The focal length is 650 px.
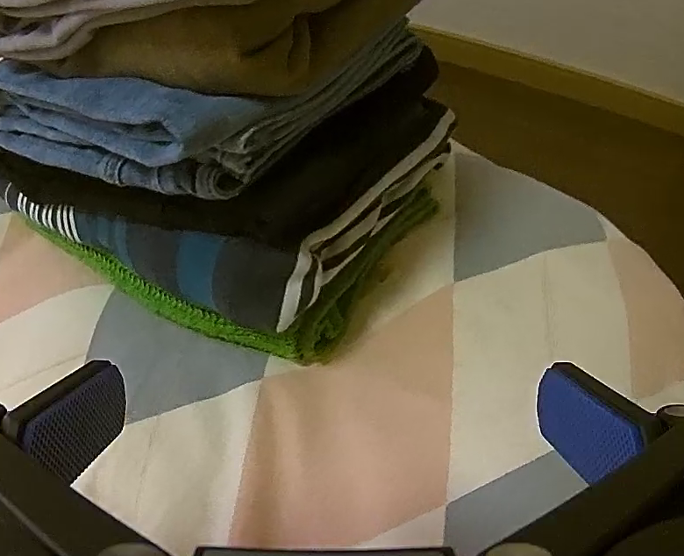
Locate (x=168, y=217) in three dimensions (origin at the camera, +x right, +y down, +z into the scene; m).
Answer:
(-0.094, -0.032, 0.346)

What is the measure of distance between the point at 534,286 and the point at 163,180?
0.24 m

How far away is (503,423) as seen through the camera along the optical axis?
1.141ft

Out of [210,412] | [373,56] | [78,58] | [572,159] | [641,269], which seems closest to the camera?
[78,58]

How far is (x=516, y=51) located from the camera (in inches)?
51.69

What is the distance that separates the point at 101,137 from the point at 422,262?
222 mm

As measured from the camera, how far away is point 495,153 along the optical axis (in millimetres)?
1256

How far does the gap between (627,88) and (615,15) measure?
0.531 ft

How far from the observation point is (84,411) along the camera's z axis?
112 millimetres

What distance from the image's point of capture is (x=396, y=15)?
0.32 metres

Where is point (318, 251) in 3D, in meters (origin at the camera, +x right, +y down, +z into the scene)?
(-0.012, -0.014, 0.350)

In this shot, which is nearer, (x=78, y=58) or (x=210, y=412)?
(x=78, y=58)

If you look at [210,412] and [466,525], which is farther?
[210,412]

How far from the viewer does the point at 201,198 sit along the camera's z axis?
30.3 cm

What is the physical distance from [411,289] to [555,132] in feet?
3.23

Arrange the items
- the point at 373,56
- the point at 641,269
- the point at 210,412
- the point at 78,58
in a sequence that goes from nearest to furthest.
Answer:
the point at 78,58
the point at 373,56
the point at 210,412
the point at 641,269

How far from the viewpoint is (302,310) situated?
0.35m

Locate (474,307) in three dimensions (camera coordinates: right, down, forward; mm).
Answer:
(82, 19, 398)

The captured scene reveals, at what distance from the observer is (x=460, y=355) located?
0.38 meters

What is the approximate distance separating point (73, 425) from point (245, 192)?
8.55 inches

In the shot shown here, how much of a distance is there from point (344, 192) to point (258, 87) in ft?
0.33

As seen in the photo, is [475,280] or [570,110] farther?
[570,110]

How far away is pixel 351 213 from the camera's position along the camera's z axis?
36.0cm
